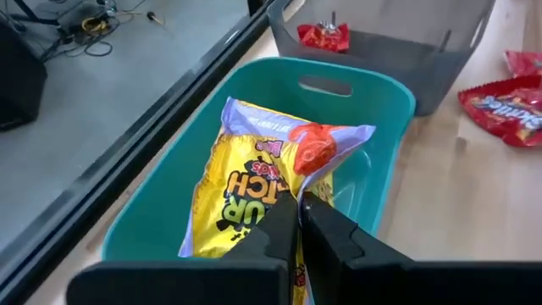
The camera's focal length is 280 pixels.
(1) Which is the more distant of the yellow packet located at (x=253, y=191) and the spot at pixel (x=200, y=30)?
Solution: The spot at pixel (x=200, y=30) is more distant.
(2) Distance of the spot at pixel (x=119, y=26) from the lens? [millimeters]
Solution: Roughly 2371 mm.
(3) What depth would a depth sensor at the camera report for the spot at pixel (x=61, y=80)? [millimeters]
Solution: Close to 2016 mm.
(4) What's the depth to the spot at pixel (x=417, y=67)? [millimeters]
Solution: It's roughly 231 mm from the lens.
(5) hey which is further back, the spot at pixel (x=341, y=150) or the spot at pixel (x=340, y=272)
Solution: The spot at pixel (x=341, y=150) is the more distant one.
